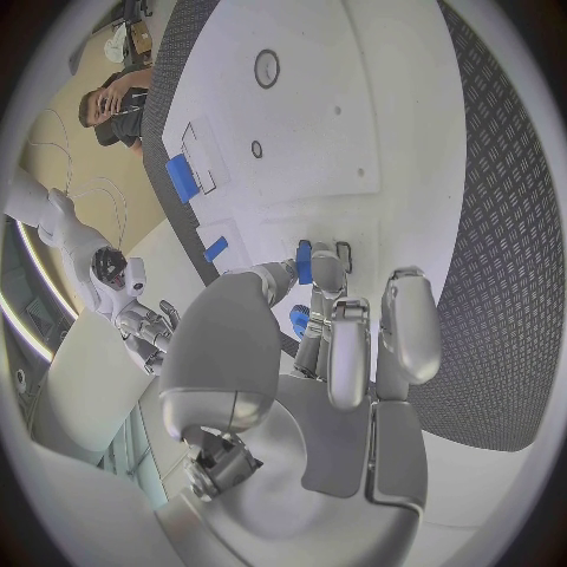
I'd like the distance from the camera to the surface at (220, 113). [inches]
4.3
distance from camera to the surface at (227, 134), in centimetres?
11.9
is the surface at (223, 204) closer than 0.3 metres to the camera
Yes
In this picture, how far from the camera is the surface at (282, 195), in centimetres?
12.0
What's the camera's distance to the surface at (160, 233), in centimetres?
106.0
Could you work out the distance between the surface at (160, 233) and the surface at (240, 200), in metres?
1.359
